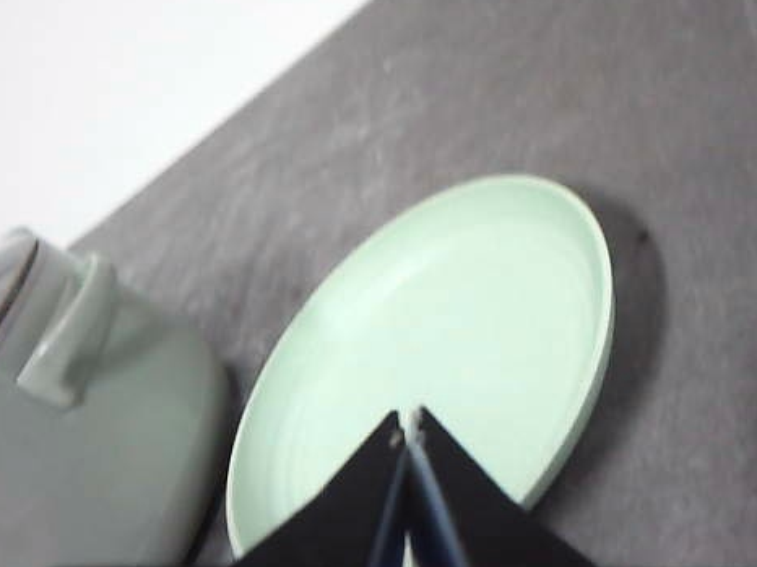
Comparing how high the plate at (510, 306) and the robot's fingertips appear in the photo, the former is higher.
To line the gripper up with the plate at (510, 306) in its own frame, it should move 4 centimetres to the right and 5 centimetres down.
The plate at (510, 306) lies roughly 18 centimetres from the fingertips.
